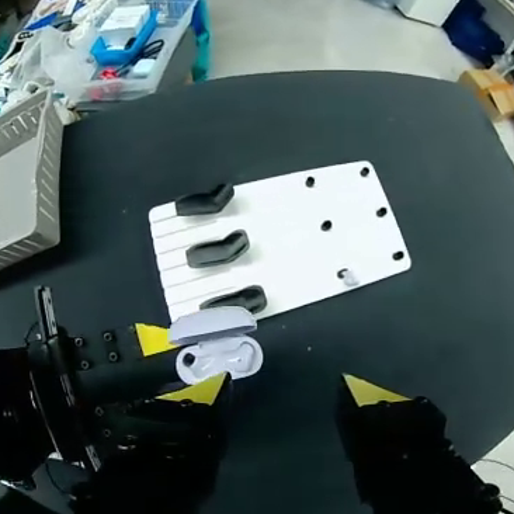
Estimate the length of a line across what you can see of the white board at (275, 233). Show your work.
Real span ≈ 16.1 cm
Edge pixels: (261, 180), (296, 308)
Span in the image = √((296 − 261)² + (308 − 180)²) = 133 px
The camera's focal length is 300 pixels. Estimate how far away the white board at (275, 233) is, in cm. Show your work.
Distance = focal length × real span ÷ span in the image = 300 × 16.1 ÷ 133 = 36.3 cm
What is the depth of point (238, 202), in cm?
34.5
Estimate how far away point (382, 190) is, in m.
0.379
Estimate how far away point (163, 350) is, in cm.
15.5
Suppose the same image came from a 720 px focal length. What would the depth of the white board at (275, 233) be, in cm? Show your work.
Distance = focal length × real span ÷ span in the image = 720 × 16.1 ÷ 133 = 87.2 cm
